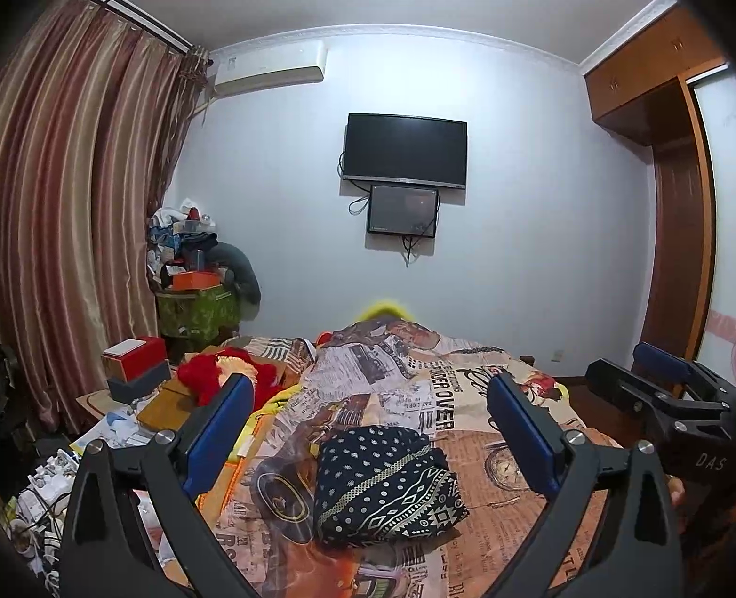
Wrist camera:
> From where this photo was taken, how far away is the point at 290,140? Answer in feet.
5.4
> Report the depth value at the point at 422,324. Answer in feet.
6.0
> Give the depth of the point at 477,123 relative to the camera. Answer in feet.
5.0
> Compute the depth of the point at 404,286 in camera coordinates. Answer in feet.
5.8
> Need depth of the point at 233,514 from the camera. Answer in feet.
1.0
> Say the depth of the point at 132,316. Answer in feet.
4.3
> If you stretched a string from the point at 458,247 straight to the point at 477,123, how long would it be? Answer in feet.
2.8
